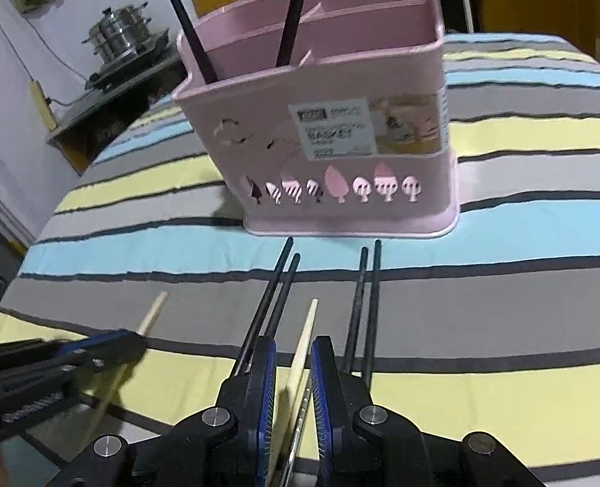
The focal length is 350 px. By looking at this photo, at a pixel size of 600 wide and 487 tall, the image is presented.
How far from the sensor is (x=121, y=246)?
0.287m

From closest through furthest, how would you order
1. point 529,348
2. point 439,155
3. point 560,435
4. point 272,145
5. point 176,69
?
point 560,435 → point 529,348 → point 439,155 → point 272,145 → point 176,69

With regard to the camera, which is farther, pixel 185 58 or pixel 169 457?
pixel 185 58

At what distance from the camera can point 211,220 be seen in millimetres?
266

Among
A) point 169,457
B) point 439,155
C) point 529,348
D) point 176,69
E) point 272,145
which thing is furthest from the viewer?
point 176,69

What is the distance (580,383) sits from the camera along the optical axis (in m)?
0.110

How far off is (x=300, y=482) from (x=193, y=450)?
91 millimetres

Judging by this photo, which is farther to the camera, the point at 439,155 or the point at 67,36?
the point at 67,36

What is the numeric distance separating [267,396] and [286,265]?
128 mm

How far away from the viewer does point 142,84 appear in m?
1.184

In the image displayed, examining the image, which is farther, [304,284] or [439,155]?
[304,284]

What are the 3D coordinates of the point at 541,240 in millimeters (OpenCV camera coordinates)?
(134, -3, 162)

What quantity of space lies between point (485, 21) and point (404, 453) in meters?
1.641

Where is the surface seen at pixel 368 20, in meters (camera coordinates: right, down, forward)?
(0.036, -0.115, 0.153)

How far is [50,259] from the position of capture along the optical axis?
328 mm

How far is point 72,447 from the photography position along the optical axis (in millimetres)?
166

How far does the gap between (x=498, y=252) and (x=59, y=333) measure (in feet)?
1.081

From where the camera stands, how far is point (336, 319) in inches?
7.00

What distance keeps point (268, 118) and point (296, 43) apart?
52 millimetres

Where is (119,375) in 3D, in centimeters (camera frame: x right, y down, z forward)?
(-11.6, 8.5, 19.5)

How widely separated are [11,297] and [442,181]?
45.7cm

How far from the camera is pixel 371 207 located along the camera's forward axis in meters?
0.197

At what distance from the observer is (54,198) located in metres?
1.149
